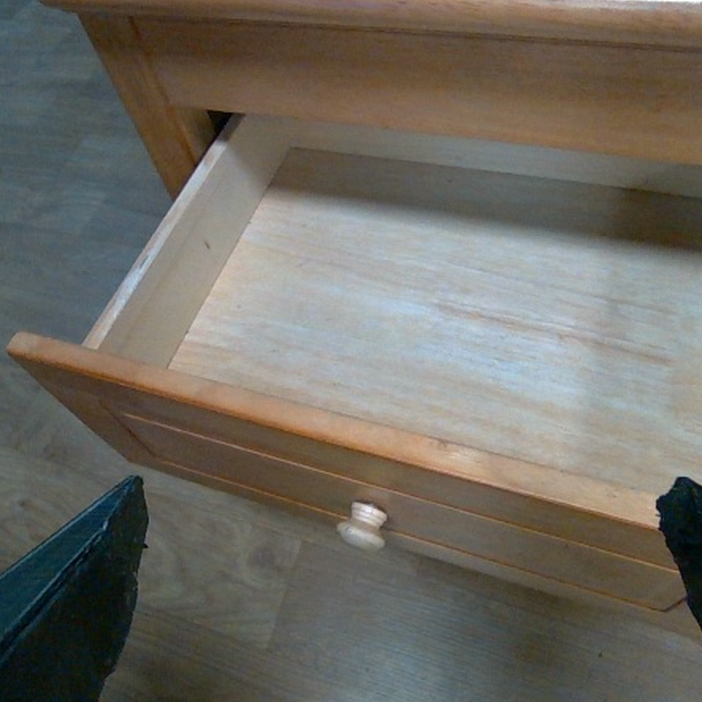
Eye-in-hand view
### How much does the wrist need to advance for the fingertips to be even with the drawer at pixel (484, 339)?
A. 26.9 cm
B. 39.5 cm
A

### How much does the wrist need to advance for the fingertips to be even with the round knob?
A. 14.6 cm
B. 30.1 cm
A

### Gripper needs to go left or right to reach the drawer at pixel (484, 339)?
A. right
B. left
A

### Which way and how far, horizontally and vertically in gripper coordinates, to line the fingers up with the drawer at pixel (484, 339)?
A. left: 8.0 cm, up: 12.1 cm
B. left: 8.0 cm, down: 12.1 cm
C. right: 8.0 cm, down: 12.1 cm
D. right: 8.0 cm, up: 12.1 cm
C

